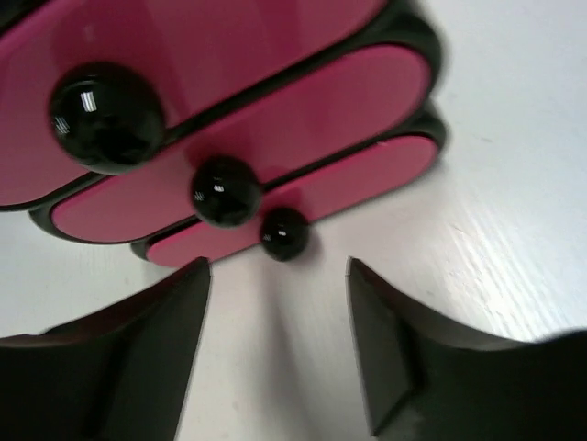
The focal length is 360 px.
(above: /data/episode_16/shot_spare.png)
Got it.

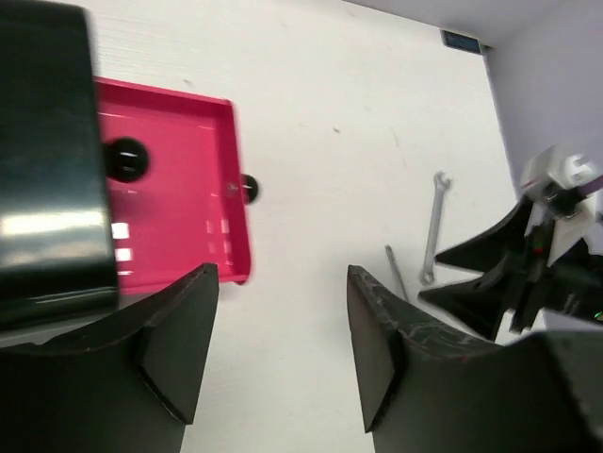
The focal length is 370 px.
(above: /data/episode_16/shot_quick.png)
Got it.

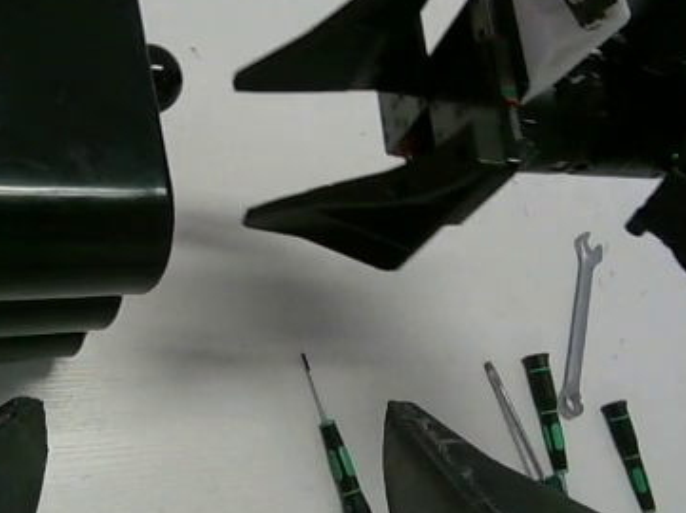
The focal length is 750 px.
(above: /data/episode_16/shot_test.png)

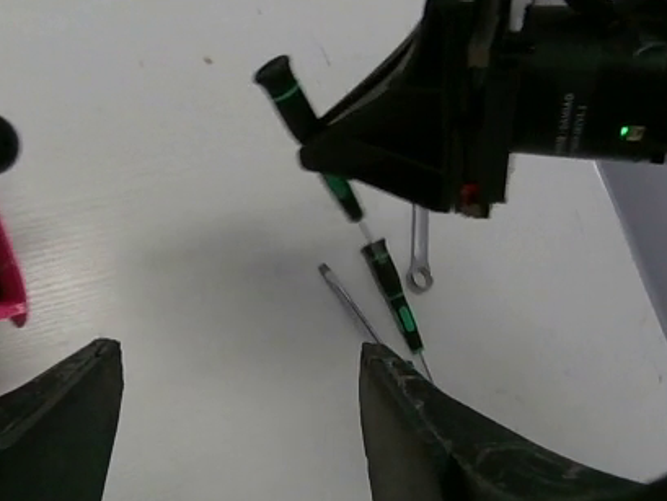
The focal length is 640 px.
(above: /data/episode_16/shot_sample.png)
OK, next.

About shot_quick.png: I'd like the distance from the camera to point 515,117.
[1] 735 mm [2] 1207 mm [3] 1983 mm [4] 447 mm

1

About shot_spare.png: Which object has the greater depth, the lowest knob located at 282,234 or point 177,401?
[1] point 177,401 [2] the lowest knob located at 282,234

2

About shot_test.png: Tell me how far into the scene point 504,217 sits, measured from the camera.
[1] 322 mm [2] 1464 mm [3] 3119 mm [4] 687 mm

4

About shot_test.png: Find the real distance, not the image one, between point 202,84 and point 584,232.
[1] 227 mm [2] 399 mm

2

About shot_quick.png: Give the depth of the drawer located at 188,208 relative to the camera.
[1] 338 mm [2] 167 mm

1

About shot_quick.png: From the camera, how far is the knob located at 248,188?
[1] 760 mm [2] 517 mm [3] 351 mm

3

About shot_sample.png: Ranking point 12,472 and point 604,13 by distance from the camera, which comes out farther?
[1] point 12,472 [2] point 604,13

2

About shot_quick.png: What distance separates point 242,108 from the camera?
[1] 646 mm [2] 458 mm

2

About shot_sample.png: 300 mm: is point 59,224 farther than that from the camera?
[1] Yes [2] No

1

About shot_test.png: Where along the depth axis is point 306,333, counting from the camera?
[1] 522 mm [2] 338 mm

1

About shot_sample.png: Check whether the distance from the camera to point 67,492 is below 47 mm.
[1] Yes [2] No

2

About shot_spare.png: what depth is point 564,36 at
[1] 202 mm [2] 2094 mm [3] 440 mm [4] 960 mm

1

